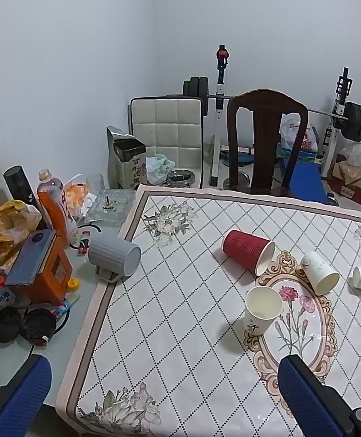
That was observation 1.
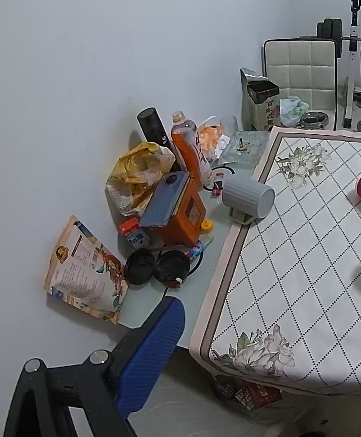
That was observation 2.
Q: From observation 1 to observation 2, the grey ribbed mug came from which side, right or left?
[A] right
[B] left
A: [B] left
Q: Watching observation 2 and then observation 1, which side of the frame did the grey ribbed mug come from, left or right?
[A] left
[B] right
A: [B] right
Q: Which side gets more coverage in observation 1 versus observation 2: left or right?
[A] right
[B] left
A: [A] right
